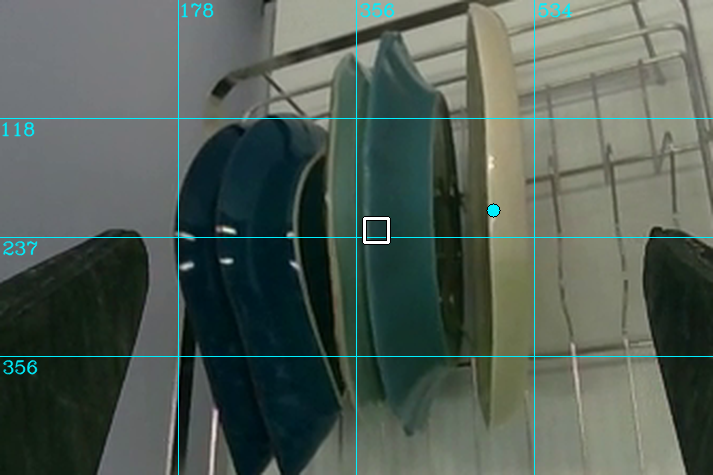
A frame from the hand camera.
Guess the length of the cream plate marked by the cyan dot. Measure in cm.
About 17.4 centimetres
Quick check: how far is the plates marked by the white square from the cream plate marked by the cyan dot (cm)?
About 5.2 centimetres
